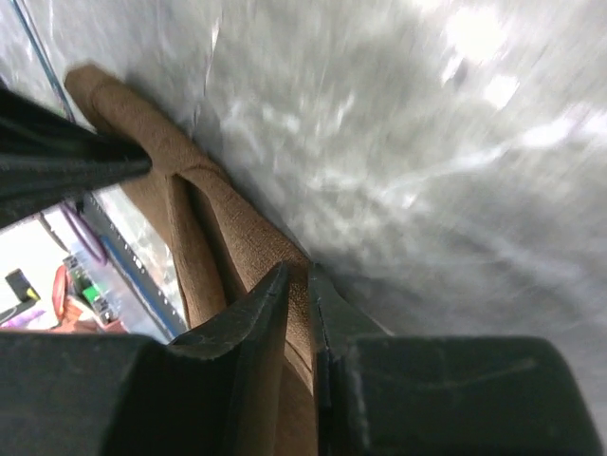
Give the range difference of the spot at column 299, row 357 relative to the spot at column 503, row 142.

8.2 centimeters

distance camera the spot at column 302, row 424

17.9 centimeters

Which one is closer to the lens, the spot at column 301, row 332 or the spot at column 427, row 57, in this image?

The spot at column 427, row 57

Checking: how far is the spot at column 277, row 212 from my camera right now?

15.2 centimeters

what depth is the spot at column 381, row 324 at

14.0 centimeters

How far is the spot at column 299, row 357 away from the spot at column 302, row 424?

4.4 centimeters

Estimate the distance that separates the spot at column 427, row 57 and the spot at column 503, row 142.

2.4 centimeters

